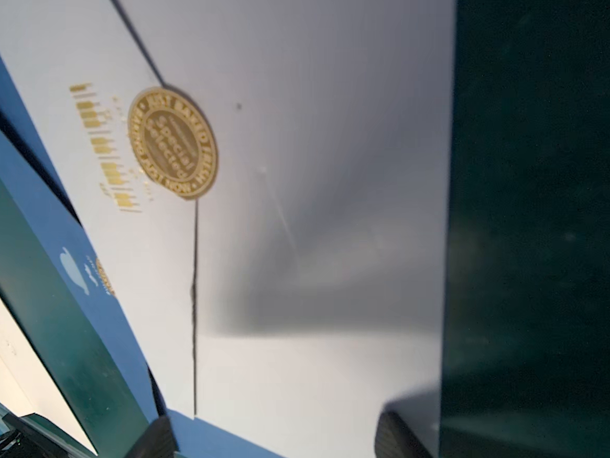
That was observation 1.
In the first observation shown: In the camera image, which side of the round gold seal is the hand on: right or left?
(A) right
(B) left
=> (A) right
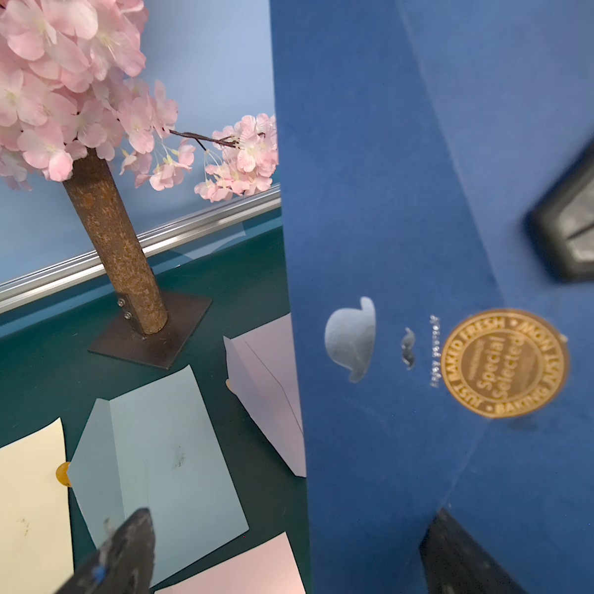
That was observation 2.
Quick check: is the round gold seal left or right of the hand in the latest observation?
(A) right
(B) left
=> (A) right
